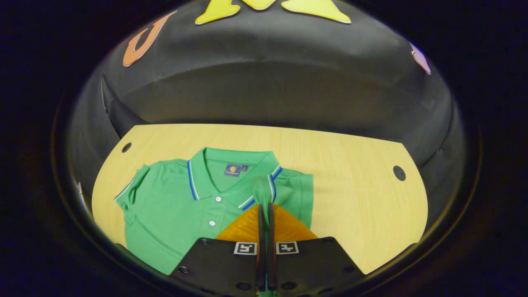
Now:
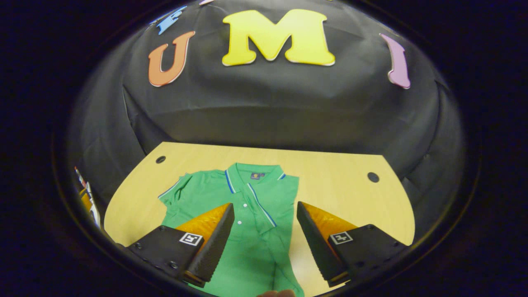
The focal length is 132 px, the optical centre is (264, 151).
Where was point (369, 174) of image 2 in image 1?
[395, 168]
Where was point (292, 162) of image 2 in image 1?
[292, 147]
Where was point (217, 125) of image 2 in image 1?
[186, 97]
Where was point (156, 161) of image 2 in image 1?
[122, 151]
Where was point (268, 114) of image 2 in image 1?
[255, 73]
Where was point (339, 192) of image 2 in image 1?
[364, 197]
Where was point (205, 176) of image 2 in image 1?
[163, 169]
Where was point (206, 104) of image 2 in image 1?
[173, 71]
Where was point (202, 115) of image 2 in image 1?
[168, 86]
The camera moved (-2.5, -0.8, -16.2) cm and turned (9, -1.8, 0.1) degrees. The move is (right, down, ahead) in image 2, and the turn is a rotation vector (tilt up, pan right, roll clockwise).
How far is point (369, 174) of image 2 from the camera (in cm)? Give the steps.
In image 1: (395, 168)
Lens distortion: too large to triangulate
Depth by eye ≈ 35.5 cm
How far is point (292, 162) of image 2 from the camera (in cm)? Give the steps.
In image 1: (292, 147)
Lens distortion: small
Corrected for the turn = (292, 147) rotated by (-9, 1.8, -0.1) degrees = (297, 168)
Shift in y = 168 - 162 = 6 px, too small to triangulate
Depth by eye ≈ 44.0 cm
